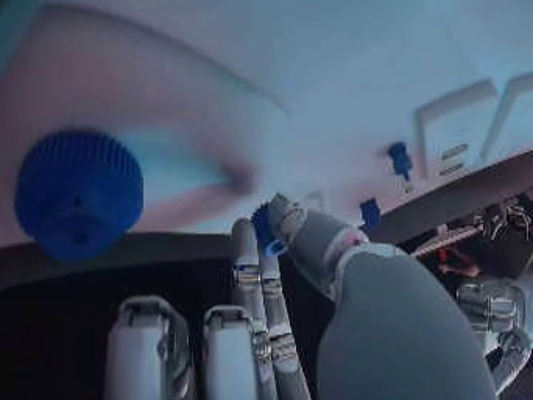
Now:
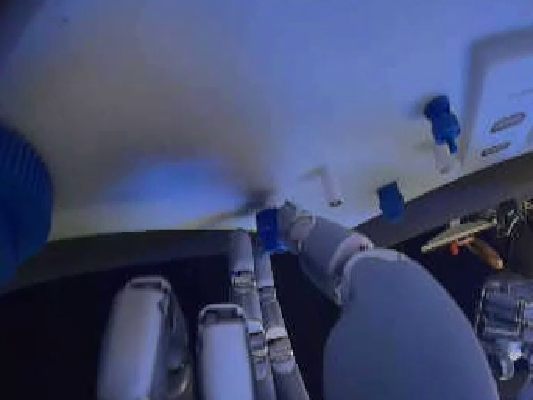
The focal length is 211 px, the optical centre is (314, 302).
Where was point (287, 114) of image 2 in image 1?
[299, 161]
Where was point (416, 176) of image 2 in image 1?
[389, 194]
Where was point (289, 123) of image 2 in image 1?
[300, 166]
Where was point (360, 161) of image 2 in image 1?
[345, 185]
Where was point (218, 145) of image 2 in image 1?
[256, 177]
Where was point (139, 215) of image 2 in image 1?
[190, 217]
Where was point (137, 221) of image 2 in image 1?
[188, 221]
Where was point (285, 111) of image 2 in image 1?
[299, 159]
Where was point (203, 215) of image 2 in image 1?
[232, 221]
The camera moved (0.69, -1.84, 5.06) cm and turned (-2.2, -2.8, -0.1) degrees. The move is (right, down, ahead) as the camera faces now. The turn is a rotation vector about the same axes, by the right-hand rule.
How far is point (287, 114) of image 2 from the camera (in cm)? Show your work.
Same point in image 1: (299, 161)
Lens distortion: too large to triangulate
Estimated depth ≈ 6.6 cm
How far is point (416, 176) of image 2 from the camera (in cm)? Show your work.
Same point in image 1: (389, 194)
Lens distortion: too large to triangulate
Estimated depth ≈ 15.6 cm
